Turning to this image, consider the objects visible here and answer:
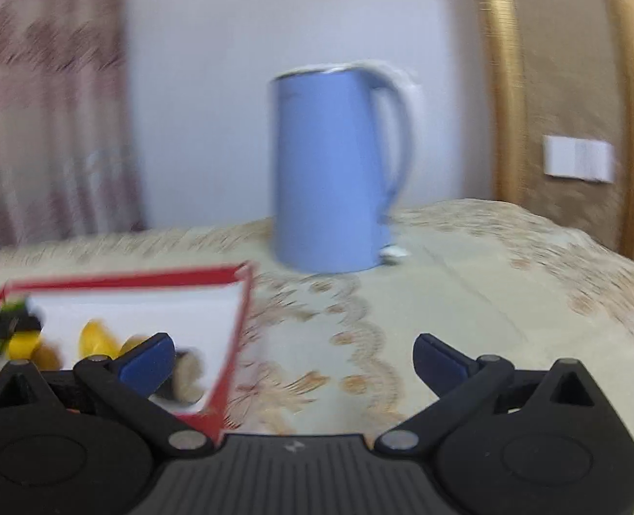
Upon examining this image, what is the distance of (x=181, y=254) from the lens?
0.505 meters

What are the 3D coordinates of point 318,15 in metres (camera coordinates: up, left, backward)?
(0.674, -0.013, -0.853)

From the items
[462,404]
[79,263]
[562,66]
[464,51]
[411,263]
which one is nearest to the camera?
[462,404]

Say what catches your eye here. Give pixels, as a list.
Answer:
- tray (242, 329)

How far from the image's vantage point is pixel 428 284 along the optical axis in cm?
36.8

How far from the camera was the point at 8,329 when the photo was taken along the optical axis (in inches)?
6.72

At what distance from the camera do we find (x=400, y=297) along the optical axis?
348 millimetres

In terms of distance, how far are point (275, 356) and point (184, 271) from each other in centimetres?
13.5

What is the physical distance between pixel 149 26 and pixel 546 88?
4.239 ft

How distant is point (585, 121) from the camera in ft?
2.009

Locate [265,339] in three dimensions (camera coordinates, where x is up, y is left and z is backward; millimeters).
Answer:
(-67, 41, -292)

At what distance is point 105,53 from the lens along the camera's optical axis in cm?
107.0

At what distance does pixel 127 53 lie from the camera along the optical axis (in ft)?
3.625

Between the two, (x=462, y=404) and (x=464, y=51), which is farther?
(x=464, y=51)

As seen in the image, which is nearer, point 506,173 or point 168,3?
point 506,173

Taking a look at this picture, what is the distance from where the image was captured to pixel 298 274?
0.419 meters

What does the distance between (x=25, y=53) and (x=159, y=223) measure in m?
0.842

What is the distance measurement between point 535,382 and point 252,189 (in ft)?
3.757
